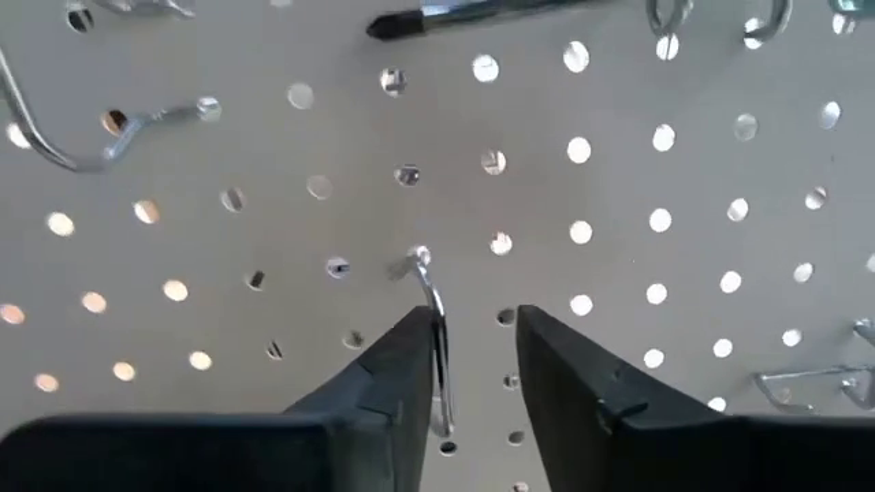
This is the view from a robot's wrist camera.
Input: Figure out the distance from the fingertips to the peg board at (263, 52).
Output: 93 millimeters
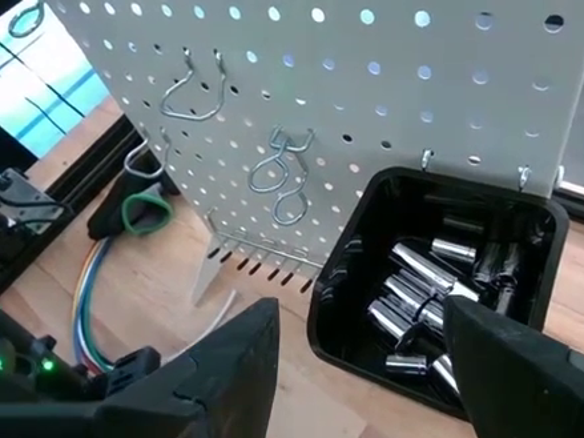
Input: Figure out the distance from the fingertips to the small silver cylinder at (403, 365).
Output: 126 millimeters
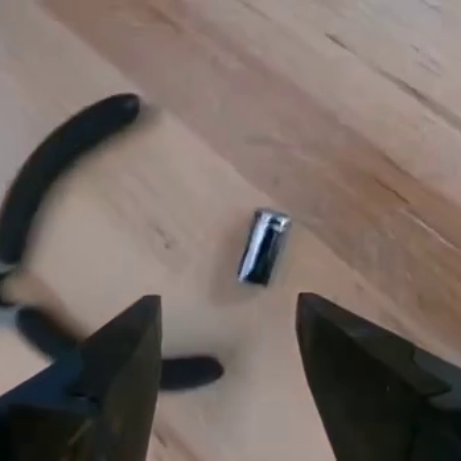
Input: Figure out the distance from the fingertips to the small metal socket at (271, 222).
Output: 31 millimeters
